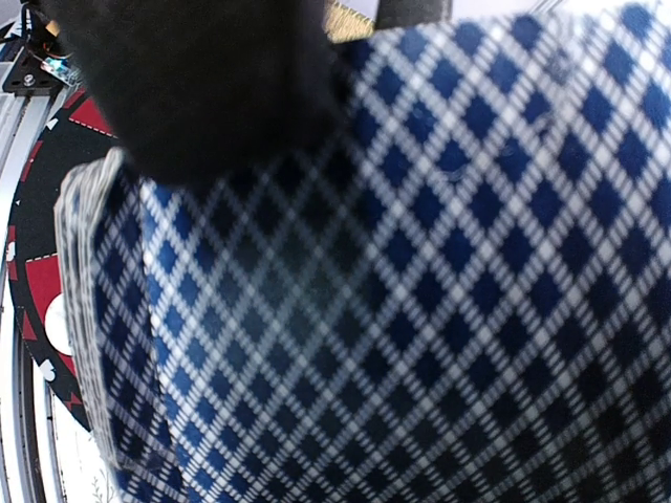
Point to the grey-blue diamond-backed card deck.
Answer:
(419, 292)

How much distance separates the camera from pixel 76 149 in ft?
0.808

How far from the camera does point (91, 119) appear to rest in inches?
10.30

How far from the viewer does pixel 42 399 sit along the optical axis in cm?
17.5

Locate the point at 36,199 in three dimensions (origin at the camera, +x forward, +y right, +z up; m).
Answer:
(0.216, -0.244, 0.040)

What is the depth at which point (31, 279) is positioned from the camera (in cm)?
19.6

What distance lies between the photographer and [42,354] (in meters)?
0.183

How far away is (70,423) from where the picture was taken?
0.580 feet

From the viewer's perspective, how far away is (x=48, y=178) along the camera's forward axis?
0.744 feet

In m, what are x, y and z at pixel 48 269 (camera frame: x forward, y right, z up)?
(0.205, -0.214, -0.015)

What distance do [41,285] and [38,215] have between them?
5.9cm

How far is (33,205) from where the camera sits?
0.213m
